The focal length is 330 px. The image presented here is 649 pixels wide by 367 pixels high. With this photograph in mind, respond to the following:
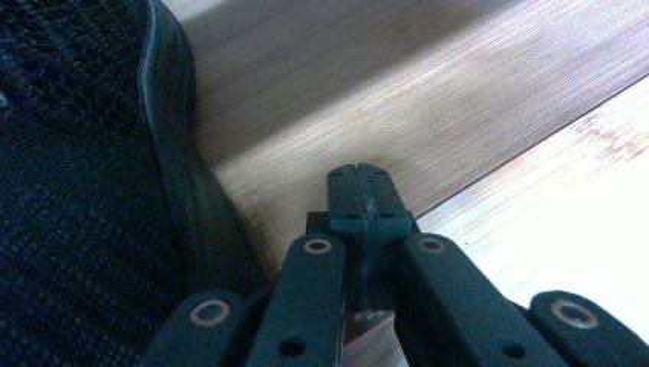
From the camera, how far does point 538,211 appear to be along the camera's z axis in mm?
107

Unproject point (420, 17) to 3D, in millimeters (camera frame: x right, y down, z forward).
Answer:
(44, -75, 149)

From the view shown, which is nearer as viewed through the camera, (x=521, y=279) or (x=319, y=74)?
(x=521, y=279)

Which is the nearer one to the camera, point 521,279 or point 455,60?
point 521,279

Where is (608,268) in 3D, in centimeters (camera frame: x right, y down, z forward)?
(8.5, 2.5, 9.8)

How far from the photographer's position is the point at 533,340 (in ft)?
0.16

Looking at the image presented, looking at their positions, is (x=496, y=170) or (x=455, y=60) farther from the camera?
(x=455, y=60)

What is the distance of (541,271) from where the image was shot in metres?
0.10

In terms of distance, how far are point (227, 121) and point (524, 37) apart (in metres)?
0.13

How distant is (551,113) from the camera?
0.12m

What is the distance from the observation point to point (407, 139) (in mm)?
124

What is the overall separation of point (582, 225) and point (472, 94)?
5.9cm

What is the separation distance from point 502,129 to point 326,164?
0.215 feet

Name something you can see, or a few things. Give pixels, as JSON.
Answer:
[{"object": "knit shoe", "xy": [77, 190]}]

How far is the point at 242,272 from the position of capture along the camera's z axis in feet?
0.30

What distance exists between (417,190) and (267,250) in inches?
2.16

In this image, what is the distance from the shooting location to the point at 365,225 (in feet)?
0.25

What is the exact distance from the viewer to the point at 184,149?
12.0 centimetres
